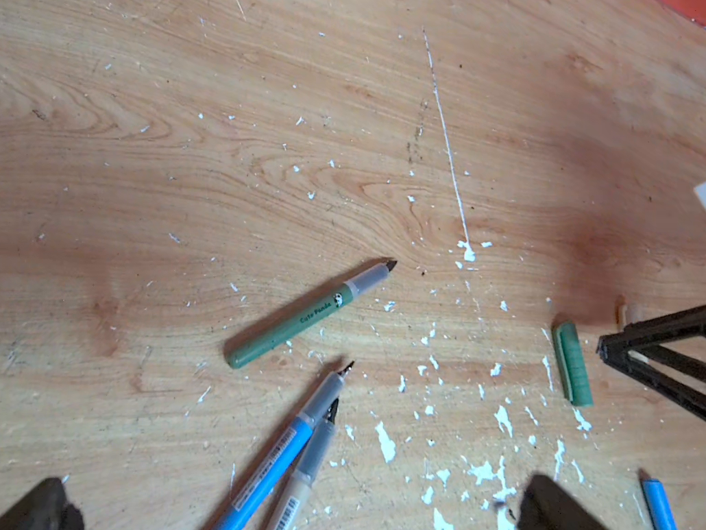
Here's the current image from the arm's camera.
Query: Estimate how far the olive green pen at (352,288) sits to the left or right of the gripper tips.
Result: 3.8 centimetres right
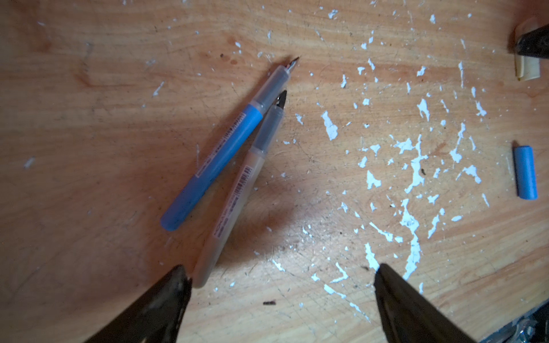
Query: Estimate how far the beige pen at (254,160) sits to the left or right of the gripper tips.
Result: 1.3 centimetres left
